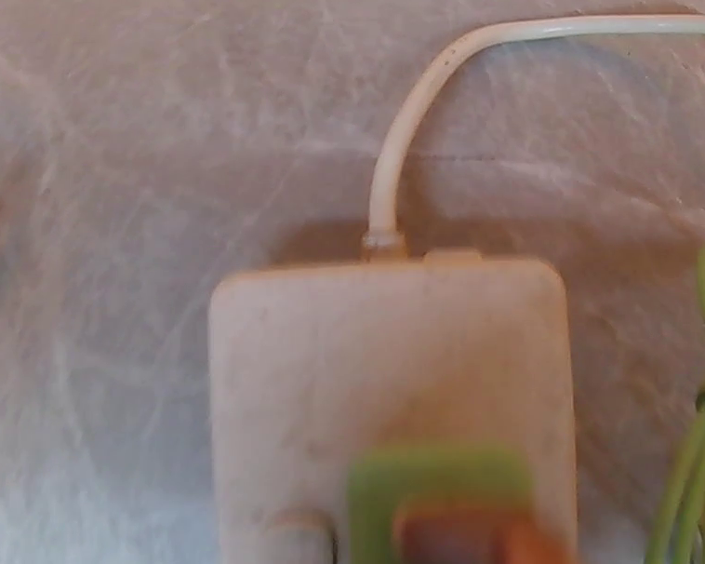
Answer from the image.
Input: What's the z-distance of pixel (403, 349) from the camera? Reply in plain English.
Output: Roughly 13.5 cm.
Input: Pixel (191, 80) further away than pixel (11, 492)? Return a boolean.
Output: true
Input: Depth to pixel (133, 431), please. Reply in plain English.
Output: Somewhere near 16.3 cm.
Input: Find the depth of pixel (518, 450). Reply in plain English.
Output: Roughly 12.8 cm.
